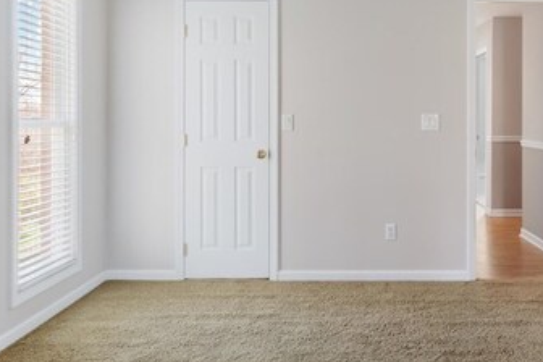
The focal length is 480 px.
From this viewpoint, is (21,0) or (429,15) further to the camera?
(429,15)

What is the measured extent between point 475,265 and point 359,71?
1.74 m

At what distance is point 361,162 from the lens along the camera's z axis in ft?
11.6

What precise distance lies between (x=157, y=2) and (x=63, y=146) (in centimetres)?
123

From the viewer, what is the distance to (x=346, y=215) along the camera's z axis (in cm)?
360

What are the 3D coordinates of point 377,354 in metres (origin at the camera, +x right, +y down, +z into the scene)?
(0.55, 0.86, 2.50)

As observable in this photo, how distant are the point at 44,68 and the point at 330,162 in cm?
193

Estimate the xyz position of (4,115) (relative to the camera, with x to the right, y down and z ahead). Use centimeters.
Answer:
(-135, -36, 271)

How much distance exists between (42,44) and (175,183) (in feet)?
4.21

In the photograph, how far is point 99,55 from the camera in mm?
3624

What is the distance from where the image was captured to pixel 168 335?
2908 mm

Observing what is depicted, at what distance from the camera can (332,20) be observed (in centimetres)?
344

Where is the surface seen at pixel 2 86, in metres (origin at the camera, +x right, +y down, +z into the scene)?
(-1.35, -0.50, 2.68)

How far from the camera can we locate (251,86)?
3.60m

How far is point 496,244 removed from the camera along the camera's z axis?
446cm

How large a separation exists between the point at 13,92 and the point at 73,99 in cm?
62

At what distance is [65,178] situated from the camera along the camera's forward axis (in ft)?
11.1

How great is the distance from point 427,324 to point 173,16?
108 inches

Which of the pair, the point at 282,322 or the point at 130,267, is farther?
the point at 130,267

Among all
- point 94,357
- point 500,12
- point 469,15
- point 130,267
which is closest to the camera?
point 94,357

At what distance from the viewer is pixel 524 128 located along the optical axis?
4559 mm

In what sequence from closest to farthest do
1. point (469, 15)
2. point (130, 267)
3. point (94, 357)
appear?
point (94, 357)
point (469, 15)
point (130, 267)

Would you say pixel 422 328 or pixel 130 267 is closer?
pixel 422 328
